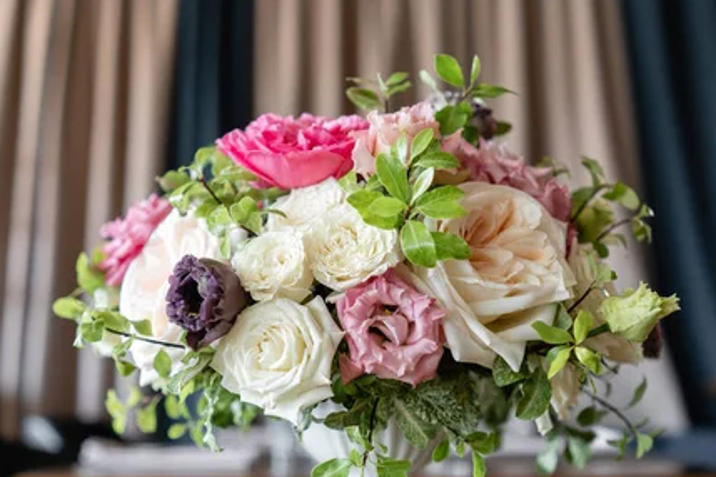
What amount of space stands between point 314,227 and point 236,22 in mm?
3493

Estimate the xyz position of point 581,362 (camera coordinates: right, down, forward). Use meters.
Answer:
(0.17, 0.09, 0.74)

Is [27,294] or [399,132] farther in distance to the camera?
[27,294]

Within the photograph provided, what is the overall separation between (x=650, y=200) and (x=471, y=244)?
323 centimetres

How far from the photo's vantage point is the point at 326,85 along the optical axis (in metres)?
3.95

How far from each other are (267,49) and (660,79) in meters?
1.58

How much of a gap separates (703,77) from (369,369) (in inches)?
141

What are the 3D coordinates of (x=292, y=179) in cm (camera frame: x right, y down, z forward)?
(-5, -5, 82)

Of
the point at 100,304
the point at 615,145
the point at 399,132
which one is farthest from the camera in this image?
the point at 615,145

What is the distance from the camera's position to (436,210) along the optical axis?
0.73m

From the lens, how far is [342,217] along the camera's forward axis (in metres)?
0.78

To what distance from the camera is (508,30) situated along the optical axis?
3961 mm

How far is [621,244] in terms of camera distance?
39.2 inches

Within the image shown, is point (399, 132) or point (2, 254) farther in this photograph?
point (2, 254)

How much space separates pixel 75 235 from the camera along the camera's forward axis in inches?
155

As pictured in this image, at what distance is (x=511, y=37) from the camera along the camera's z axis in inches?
156

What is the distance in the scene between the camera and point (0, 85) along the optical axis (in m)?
4.01

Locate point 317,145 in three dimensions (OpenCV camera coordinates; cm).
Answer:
(-3, -8, 82)

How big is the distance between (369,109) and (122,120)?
3.28 meters

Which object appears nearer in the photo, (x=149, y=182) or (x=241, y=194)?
(x=241, y=194)

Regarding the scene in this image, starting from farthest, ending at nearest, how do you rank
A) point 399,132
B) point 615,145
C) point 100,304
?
point 615,145, point 100,304, point 399,132

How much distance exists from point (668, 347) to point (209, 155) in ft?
10.3

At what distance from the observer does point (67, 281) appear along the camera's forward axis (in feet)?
12.8
